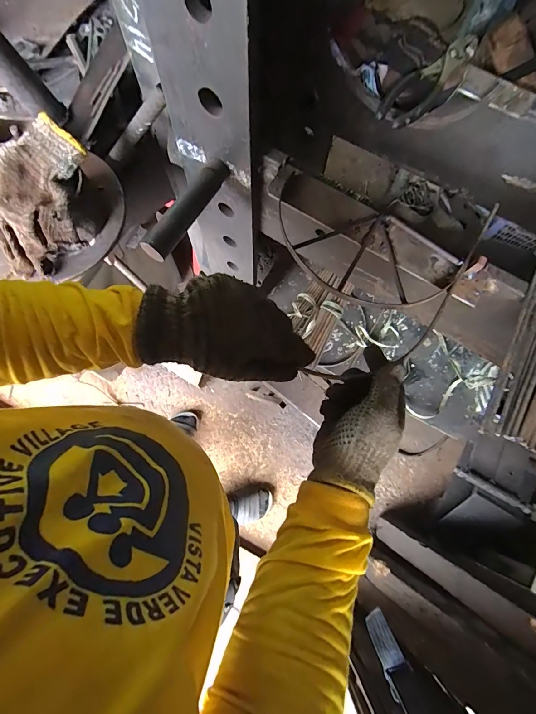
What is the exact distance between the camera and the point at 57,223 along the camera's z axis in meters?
0.454

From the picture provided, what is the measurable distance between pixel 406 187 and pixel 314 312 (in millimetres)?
845

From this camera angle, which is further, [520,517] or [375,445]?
[520,517]

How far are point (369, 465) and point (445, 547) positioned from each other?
109.8 centimetres

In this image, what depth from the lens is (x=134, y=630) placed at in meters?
0.192

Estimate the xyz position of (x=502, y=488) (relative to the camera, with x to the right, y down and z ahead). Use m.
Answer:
(0.586, 0.328, 0.884)

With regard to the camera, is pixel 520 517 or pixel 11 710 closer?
pixel 11 710

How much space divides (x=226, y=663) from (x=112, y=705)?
17.0cm

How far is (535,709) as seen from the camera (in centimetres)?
69.6

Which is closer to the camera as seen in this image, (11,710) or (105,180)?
(11,710)

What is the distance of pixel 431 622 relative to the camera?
2.847ft

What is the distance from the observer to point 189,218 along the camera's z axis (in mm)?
471

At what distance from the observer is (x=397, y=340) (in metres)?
0.983

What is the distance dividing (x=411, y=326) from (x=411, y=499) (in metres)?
0.642

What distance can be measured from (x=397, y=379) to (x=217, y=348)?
0.178 meters

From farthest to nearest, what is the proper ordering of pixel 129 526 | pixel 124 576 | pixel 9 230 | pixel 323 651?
1. pixel 9 230
2. pixel 323 651
3. pixel 129 526
4. pixel 124 576

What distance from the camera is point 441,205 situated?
1444 millimetres

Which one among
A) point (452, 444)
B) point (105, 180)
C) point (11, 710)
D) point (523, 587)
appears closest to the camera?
point (11, 710)

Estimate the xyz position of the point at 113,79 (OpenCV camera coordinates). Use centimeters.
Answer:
(-26.6, -47.8, 61.0)

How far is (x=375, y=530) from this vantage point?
117.7cm

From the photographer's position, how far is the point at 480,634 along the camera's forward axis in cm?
76.0

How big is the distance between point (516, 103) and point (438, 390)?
65.6 centimetres

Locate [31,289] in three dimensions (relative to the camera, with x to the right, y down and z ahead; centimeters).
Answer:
(-20.4, -5.8, 30.5)
